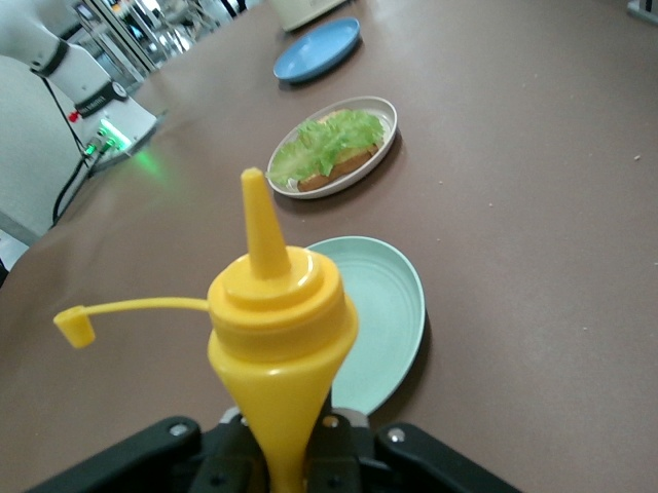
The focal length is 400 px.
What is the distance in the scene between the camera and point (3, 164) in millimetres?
1038

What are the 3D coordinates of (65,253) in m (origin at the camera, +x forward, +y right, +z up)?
(0.819, -0.553, -0.010)

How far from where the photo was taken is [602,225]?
32.0 centimetres

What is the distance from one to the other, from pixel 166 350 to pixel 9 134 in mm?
1023

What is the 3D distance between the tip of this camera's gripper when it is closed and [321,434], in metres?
0.05

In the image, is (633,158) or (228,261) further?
(228,261)

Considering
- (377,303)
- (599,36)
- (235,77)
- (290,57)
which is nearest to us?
(377,303)

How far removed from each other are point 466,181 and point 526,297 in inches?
6.16

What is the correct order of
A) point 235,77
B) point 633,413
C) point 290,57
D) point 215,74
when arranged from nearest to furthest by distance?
point 633,413
point 290,57
point 235,77
point 215,74

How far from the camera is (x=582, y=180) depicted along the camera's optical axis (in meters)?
0.36

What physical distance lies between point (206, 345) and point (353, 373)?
19.9 centimetres

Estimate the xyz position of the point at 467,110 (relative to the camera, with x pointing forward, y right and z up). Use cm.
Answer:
(50.1, 17.2, 17.4)

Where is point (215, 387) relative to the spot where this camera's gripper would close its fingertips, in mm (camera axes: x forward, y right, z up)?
(238, -107, -82)

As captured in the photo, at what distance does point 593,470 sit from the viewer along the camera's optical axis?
0.23m

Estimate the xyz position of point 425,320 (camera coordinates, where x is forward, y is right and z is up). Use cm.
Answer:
(34.0, 8.0, -6.2)

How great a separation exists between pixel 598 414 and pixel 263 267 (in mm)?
248

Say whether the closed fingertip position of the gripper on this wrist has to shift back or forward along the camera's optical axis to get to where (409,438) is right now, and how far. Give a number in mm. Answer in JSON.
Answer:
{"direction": "back", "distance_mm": 57}

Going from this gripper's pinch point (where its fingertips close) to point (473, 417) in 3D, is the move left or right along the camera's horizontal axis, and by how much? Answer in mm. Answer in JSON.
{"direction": "right", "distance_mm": 110}

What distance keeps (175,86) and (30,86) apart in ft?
1.33

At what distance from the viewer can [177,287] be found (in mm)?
551

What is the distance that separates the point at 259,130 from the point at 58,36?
0.57m

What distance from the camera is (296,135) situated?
616 millimetres

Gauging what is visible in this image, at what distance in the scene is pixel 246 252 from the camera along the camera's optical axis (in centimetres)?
52.7

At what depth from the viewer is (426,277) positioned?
36.8 cm

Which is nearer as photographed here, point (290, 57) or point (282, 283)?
point (282, 283)

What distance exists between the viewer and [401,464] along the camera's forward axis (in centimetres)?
10.1
